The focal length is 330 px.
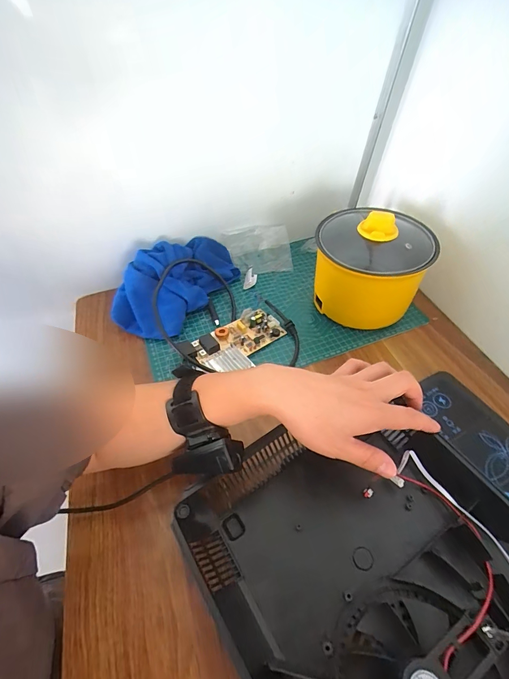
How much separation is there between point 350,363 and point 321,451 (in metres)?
0.111

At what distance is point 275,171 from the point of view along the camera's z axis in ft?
1.854

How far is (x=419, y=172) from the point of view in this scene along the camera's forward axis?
2.266ft

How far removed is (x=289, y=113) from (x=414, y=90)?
10.03 inches

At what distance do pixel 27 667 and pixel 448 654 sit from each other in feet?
1.035

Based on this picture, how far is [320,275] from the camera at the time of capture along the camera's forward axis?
0.531m

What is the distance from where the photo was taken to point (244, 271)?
0.644 metres

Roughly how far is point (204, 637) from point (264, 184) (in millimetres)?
615

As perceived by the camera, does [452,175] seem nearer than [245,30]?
No

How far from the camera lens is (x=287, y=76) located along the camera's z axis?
15.42 inches

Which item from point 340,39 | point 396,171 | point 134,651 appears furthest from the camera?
point 396,171

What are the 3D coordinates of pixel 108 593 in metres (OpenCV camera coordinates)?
(-0.143, 0.249, 0.326)

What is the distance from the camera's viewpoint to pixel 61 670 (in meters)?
0.290

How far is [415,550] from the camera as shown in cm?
32.8

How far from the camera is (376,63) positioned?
0.482m

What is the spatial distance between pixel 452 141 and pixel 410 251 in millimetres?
299

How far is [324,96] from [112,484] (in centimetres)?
59.0

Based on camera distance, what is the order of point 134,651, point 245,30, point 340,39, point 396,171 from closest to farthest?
point 245,30 < point 134,651 < point 340,39 < point 396,171

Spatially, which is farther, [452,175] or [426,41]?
[452,175]

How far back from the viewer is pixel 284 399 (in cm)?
28.9

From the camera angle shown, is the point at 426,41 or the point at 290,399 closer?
the point at 290,399

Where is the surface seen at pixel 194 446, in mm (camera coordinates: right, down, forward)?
(-59, 106, 330)

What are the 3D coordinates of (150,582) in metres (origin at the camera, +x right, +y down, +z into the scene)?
(-0.104, 0.242, 0.332)
